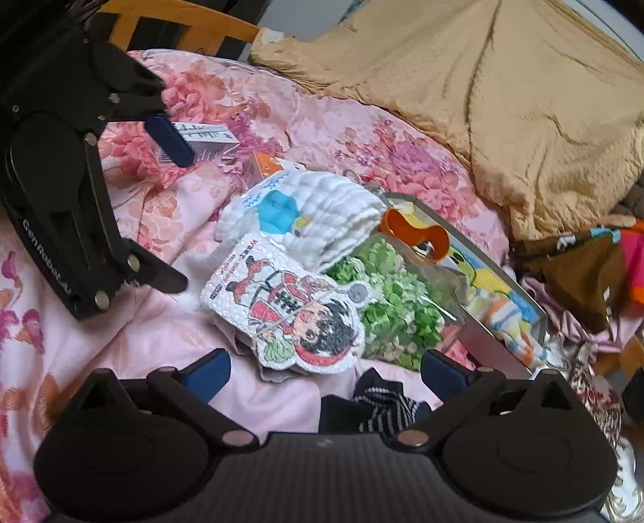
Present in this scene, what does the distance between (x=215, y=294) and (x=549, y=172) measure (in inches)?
37.48

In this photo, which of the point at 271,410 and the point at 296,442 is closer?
the point at 296,442

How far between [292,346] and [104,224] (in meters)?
0.114

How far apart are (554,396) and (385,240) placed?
253mm

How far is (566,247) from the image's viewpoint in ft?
1.569

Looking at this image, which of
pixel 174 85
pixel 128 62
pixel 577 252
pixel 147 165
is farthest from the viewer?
pixel 577 252

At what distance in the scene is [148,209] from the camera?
202mm

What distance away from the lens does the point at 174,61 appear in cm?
29.9

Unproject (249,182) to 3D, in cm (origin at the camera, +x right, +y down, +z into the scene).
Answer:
(-8.3, -10.5, 30.7)

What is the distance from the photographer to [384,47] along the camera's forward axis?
79.3 centimetres

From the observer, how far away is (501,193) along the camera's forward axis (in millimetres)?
585

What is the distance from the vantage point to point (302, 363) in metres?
0.161

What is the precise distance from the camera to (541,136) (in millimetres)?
700

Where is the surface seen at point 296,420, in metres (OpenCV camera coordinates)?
(-0.017, 0.082, 0.159)

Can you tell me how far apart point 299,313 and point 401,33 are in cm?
114.8

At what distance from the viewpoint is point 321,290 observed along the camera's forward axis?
0.568ft

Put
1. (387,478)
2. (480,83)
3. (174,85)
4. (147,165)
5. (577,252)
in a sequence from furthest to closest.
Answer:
(480,83)
(577,252)
(174,85)
(147,165)
(387,478)

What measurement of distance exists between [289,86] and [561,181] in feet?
2.462

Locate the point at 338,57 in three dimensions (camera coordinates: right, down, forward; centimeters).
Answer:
(4.1, -75.4, 80.9)

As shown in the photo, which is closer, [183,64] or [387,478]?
[387,478]

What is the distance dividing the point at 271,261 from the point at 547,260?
591 millimetres

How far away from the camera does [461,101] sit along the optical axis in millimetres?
721

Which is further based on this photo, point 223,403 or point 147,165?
point 147,165
